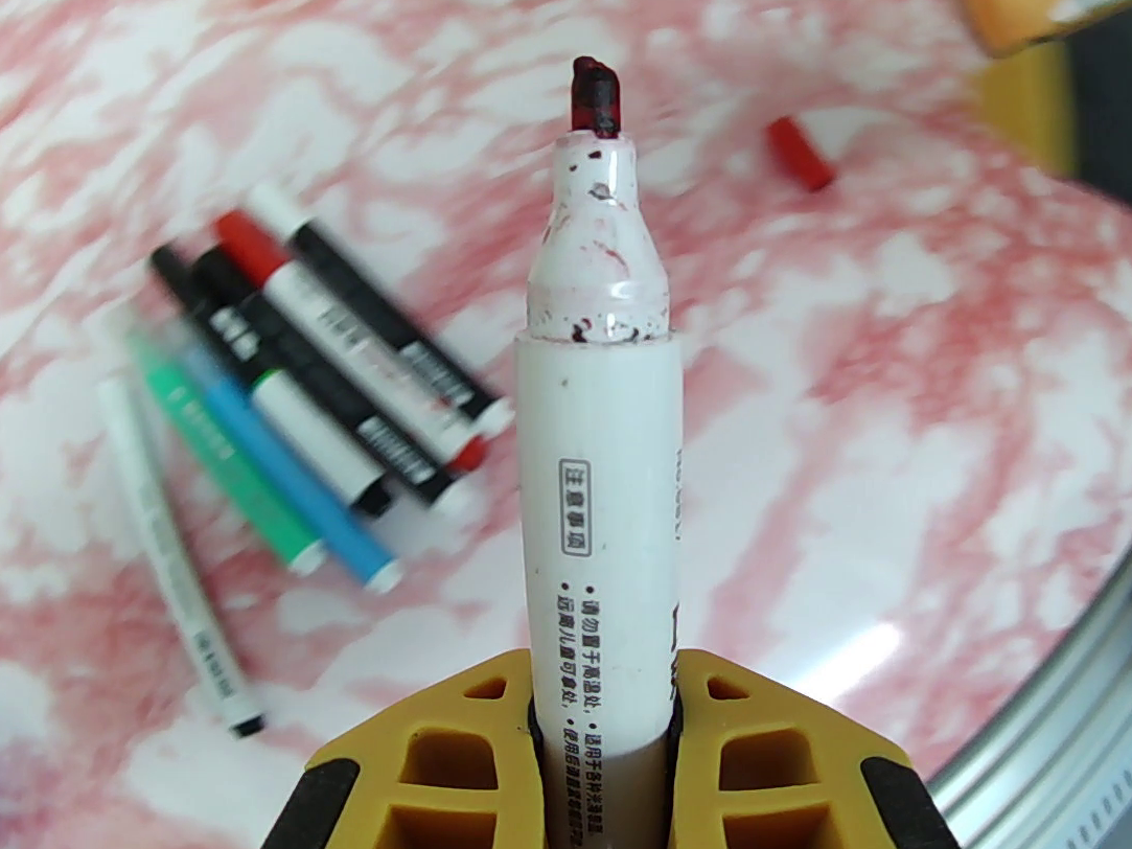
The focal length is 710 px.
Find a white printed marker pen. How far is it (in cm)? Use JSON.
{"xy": [599, 353], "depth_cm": 6.3}
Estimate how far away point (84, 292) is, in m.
0.244
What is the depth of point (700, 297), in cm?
29.4
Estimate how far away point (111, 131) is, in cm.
27.3
